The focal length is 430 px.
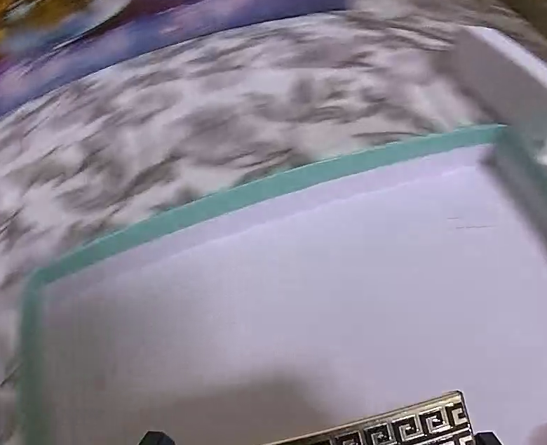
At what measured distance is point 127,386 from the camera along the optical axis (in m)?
0.192

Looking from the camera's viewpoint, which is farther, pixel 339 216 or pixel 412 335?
pixel 339 216

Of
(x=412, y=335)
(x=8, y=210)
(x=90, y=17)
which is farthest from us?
(x=90, y=17)

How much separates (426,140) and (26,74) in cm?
41.2

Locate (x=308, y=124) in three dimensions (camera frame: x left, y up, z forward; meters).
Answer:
(-0.023, 0.068, 0.293)

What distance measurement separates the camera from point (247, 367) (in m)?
0.189

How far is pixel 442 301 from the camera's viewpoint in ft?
0.637

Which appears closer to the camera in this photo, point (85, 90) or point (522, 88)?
point (522, 88)

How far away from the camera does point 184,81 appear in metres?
0.359

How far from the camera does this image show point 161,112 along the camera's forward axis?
0.334m

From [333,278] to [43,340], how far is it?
0.161 metres

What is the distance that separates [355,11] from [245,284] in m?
0.333

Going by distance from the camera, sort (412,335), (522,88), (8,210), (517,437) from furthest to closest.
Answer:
(8,210) → (522,88) → (412,335) → (517,437)

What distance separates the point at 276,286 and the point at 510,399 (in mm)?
126

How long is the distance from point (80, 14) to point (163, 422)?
1.295 ft

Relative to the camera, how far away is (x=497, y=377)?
165mm

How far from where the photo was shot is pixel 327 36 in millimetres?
376

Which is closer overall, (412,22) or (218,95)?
(218,95)

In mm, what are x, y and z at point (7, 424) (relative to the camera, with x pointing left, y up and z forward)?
(157, -103, 192)

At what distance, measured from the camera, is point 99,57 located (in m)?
0.408

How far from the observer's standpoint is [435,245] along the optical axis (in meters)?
0.215

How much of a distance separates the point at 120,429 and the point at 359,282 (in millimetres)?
137

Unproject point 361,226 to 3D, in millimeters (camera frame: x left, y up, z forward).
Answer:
(-47, -1, 229)
